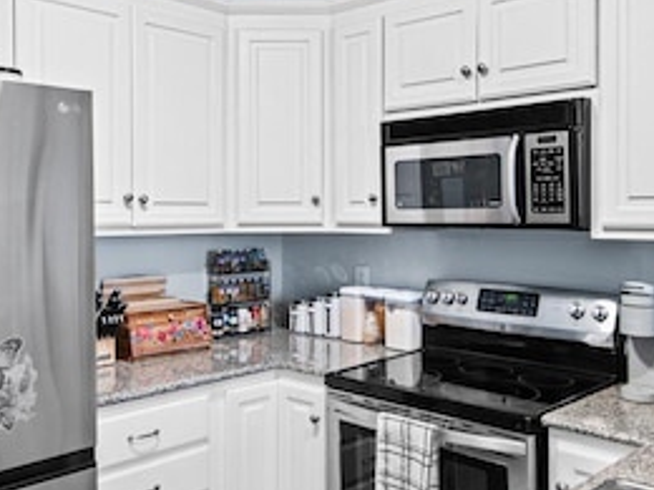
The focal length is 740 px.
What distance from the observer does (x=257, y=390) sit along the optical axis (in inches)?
104

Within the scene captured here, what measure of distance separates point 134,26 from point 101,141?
1.48 ft

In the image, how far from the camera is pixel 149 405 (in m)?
2.34

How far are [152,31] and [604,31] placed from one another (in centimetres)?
156

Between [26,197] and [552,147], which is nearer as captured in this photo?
[26,197]

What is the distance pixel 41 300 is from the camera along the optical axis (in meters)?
1.83

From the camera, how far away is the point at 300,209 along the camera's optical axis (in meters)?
2.99

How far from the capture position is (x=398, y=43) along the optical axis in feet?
8.92

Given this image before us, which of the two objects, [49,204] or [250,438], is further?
[250,438]

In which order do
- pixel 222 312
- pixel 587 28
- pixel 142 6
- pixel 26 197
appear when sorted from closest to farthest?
pixel 26 197, pixel 587 28, pixel 142 6, pixel 222 312

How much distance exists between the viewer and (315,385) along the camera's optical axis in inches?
102

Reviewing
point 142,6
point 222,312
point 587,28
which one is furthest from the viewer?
point 222,312

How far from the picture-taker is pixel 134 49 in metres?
2.64

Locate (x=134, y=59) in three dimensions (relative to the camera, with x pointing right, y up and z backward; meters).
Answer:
(-0.70, 0.68, -2.65)

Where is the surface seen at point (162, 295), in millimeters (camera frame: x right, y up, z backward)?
(-676, -201, -3014)

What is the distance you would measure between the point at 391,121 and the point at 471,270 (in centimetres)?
66

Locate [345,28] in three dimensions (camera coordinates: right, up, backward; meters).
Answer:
(0.07, 0.85, -2.88)

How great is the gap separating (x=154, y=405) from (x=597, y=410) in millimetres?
1318

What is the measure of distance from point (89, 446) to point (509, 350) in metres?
1.44

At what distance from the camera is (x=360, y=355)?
282cm

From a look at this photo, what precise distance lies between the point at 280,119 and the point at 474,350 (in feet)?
3.85

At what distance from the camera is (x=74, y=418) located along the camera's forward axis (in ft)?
6.32

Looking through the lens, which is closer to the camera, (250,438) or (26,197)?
(26,197)
